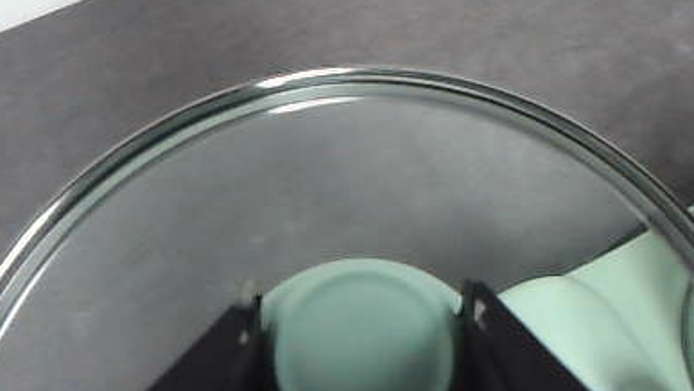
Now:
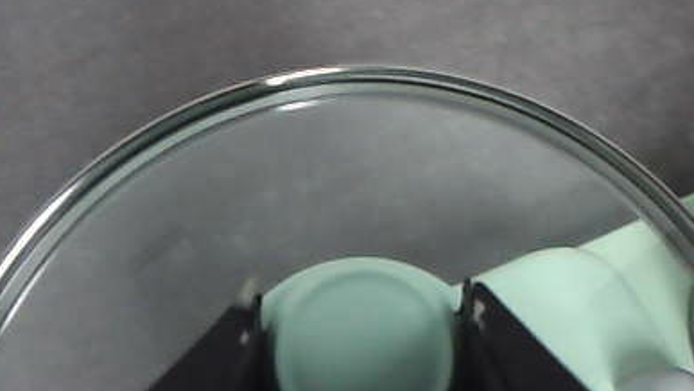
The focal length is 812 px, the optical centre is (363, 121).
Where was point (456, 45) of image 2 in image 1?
hidden
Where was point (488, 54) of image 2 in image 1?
hidden
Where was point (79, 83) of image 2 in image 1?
[64, 143]
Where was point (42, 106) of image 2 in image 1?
[28, 169]
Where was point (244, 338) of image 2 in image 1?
on the gripper
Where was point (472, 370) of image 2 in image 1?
on the gripper
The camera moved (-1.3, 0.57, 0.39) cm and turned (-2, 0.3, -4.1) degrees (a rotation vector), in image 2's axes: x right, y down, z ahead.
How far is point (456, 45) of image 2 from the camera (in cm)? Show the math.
Match in image 1: hidden, so can't triangulate
Depth by eye ≈ 48.7 cm
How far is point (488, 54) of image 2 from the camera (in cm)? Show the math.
Match in image 1: hidden, so can't triangulate
Depth by eye ≈ 48.4 cm
